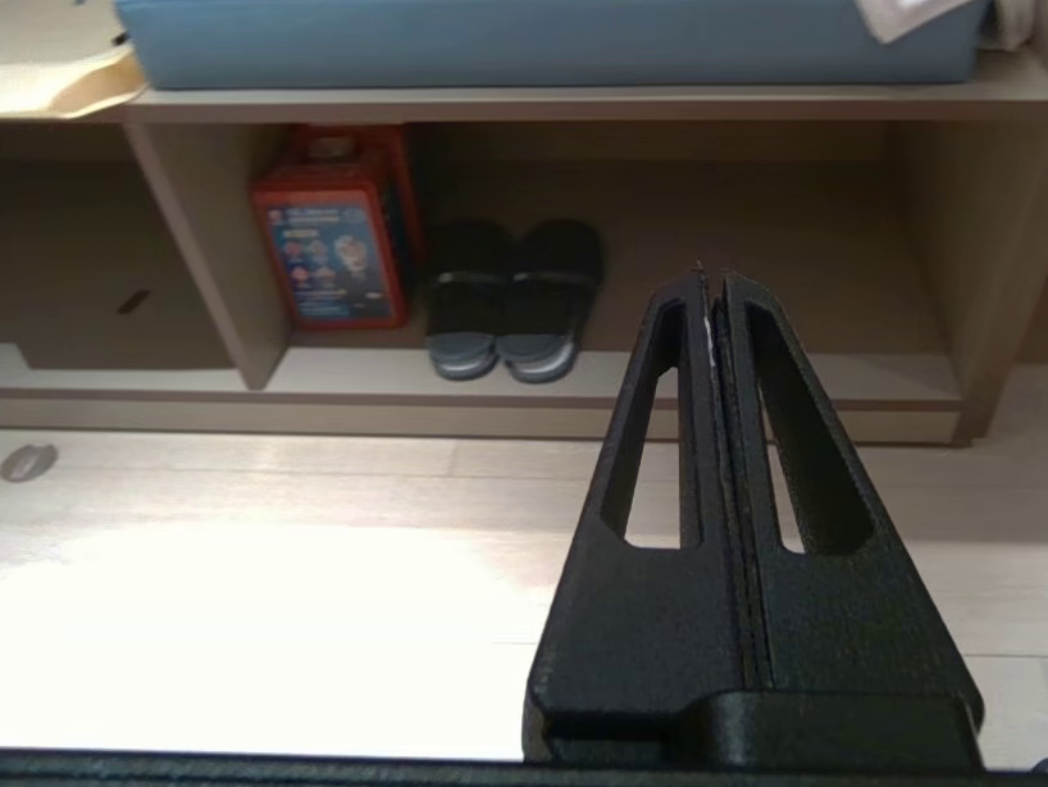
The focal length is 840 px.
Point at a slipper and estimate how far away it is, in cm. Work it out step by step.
Position in the image: (552, 285)
Edges: (508, 292), (589, 310)
Apparent size = √((589 − 508)² + (310 − 292)²) = 83 px
Real size ≈ 10.0 cm
Distance from the camera = focal length × real size / apparent size = 840 × 10.0 / 83 = 101.2 cm
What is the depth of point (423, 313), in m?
1.010
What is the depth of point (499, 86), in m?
0.708
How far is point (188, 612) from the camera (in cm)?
82.0
